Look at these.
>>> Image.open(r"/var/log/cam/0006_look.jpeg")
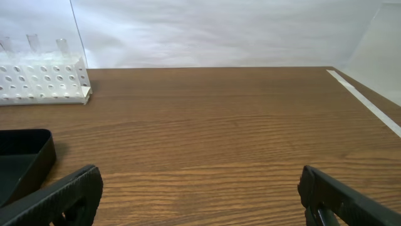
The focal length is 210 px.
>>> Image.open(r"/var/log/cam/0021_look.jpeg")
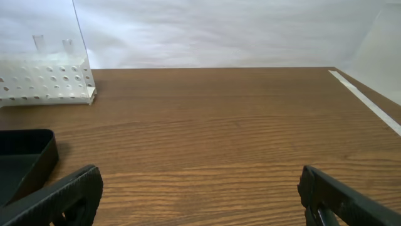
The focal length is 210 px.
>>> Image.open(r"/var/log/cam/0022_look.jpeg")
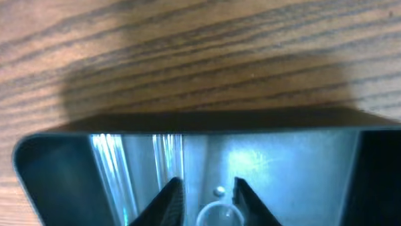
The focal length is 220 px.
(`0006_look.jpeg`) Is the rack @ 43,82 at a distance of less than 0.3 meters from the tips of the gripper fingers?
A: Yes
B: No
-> B: No
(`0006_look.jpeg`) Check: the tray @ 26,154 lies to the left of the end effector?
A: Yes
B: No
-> A: Yes
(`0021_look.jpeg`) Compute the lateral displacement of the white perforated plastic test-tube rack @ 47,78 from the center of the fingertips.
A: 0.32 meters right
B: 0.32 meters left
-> B: 0.32 meters left
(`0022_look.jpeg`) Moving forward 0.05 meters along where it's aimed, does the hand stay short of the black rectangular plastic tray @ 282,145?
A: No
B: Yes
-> A: No
